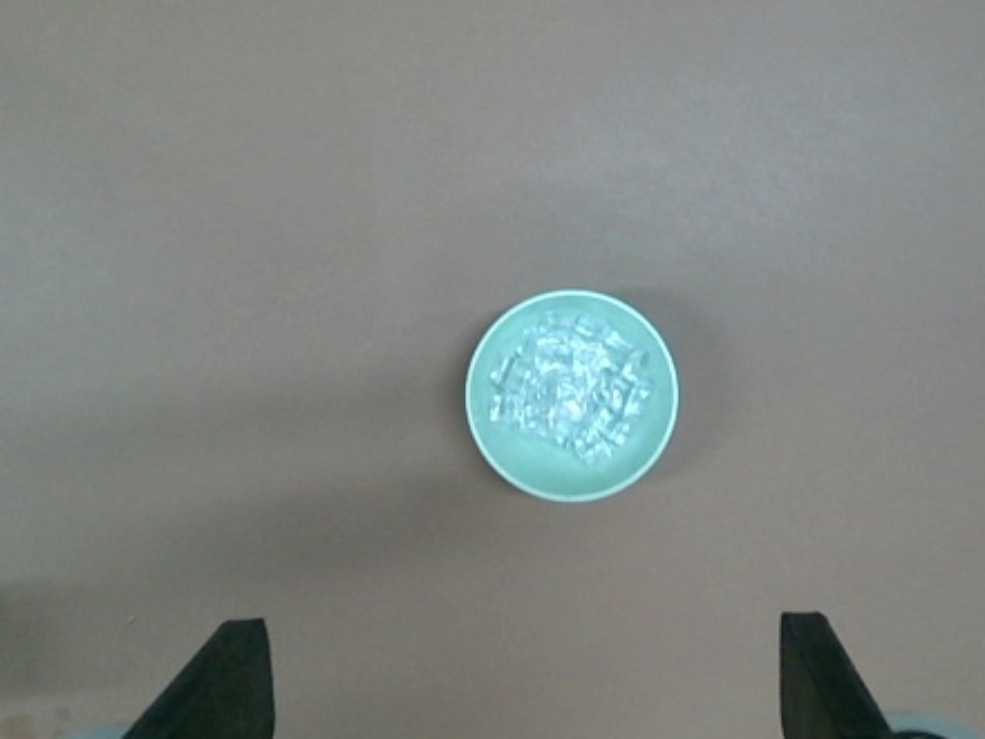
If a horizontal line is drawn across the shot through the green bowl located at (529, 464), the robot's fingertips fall below it.
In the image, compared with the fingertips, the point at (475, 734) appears lower.
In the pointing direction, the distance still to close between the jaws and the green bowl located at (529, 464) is 40.3 centimeters.
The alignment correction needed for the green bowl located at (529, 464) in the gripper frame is 2.1 centimeters left and 8.5 centimeters down.
